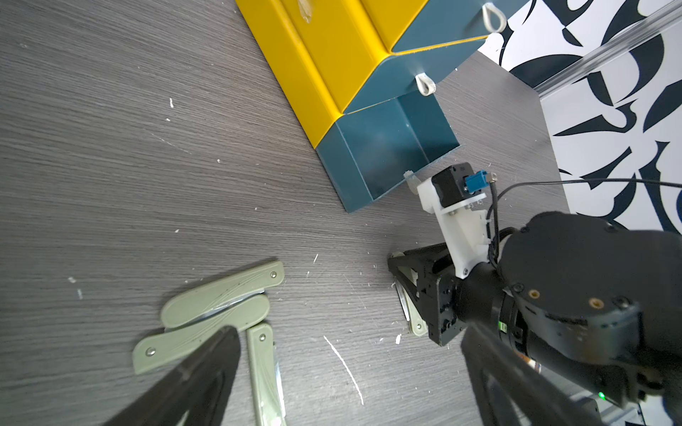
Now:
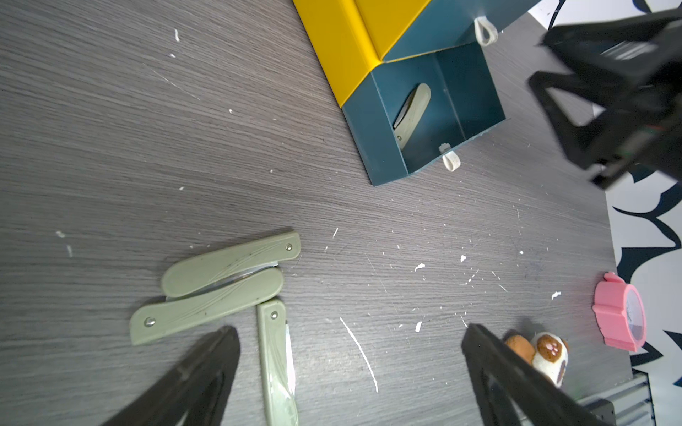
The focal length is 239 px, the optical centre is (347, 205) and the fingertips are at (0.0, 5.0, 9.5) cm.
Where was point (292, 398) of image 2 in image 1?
[281, 415]
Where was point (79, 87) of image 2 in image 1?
[89, 154]
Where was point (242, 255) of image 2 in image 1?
[232, 285]
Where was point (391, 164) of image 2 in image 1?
[359, 194]
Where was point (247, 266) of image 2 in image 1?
[237, 295]
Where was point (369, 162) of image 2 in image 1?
[342, 193]
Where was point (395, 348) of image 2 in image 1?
[377, 361]
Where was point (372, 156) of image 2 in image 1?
[344, 188]
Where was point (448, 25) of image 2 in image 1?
[395, 81]
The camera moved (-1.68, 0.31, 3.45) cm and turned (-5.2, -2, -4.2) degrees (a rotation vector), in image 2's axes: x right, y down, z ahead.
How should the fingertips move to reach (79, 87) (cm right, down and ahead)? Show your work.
Same point in image 1: (89, 154)
Lens distortion: small, but non-square pixels can throw off triangulation
Depth by eye ≈ 16.3 cm
Right of the camera ≈ -18.4 cm
Down from the camera ≈ -7.5 cm
Offset = (right, down, depth) − fingertips = (-18.4, -7.5, 16.3) − (0.0, 5.0, 9.5) = (-18.4, -12.5, 6.8) cm
Between the fingers? no
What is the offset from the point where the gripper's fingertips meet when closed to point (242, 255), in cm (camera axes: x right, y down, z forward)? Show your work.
Same point in image 1: (232, 285)
Lens distortion: small
Without the rotation = (232, 285) rotated by (5.2, 2, 4.2) degrees = (240, 253)
Shift in x = 240 − 242 = -2 px, too small to triangulate
Depth by eye ≈ 18.7 cm
Right of the camera ≈ -8.2 cm
Down from the camera ≈ 3.7 cm
Offset = (right, down, depth) − fingertips = (-8.2, 3.7, 18.7) − (0.0, 5.0, 9.5) = (-8.2, -1.3, 9.2) cm
Between the fingers? no
